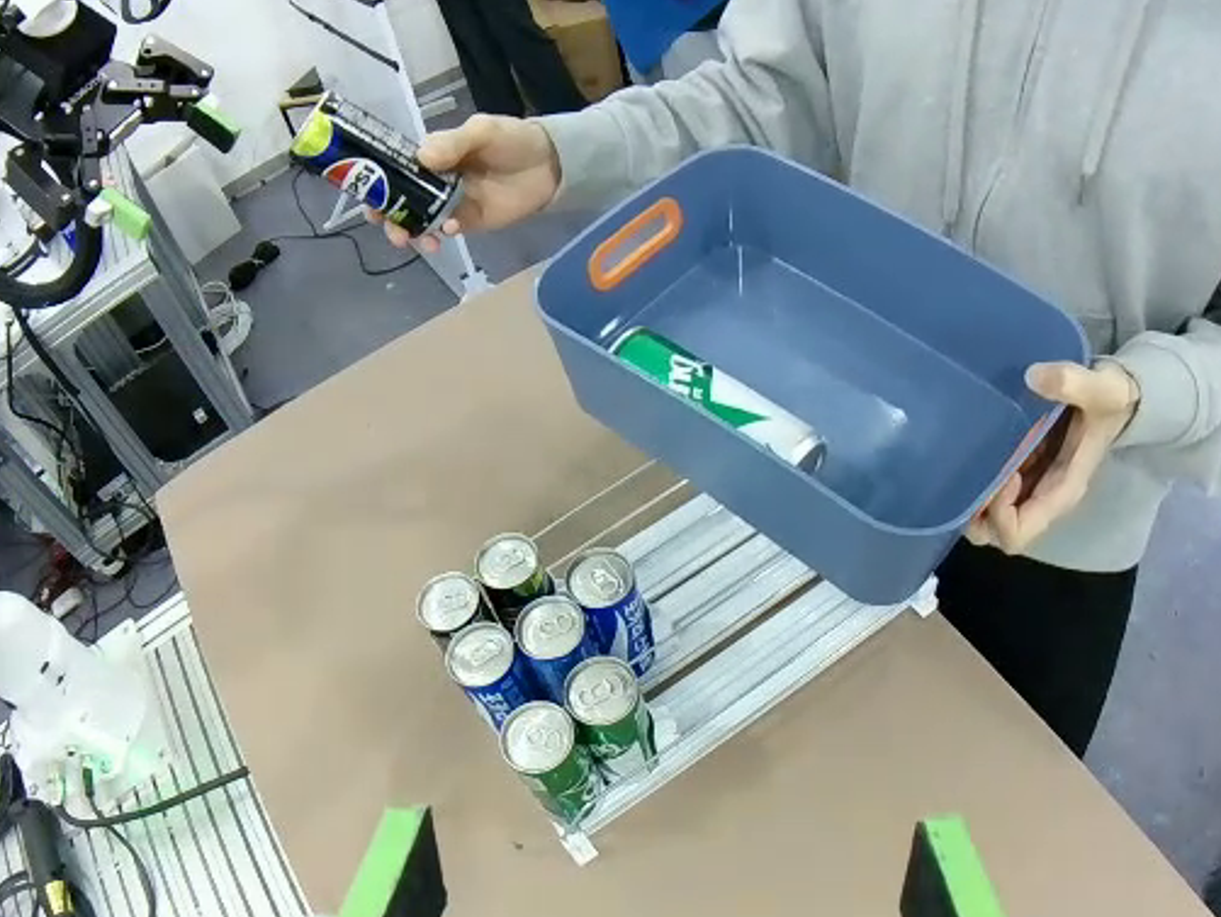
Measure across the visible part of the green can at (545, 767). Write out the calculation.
Real size ≈ 4.5 cm
Opposite edges: (527, 782), (578, 740)
Size in pixels = sqrt((578 - 527)^2 + (782 - 740)^2) = 66 px
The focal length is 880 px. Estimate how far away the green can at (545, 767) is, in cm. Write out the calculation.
Depth = focal length * real size / size in pixels = 880 * 4.5 / 66 = 60.0 cm
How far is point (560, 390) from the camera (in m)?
0.938
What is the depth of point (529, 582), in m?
0.674
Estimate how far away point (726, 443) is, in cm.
46.2
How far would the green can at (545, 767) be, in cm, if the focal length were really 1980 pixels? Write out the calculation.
Depth = focal length * real size / size in pixels = 1980 * 4.5 / 66 = 135.0 cm
